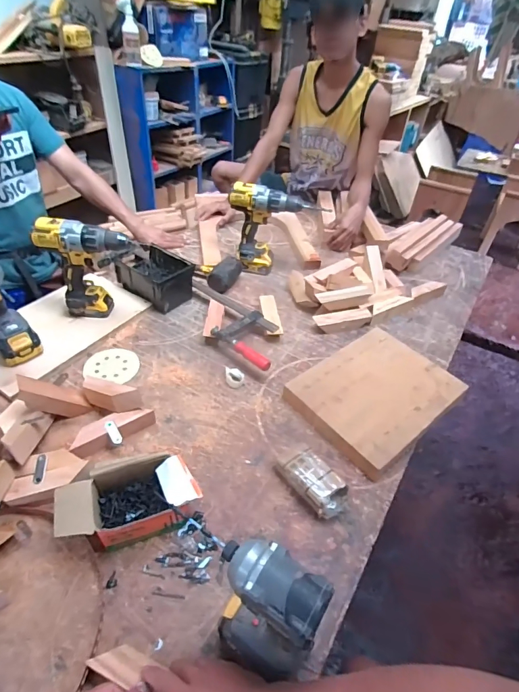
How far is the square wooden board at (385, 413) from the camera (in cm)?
85.8
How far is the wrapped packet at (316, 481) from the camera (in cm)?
68.6
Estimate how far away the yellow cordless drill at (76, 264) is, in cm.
94.2
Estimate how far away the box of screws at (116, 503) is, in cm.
62.6
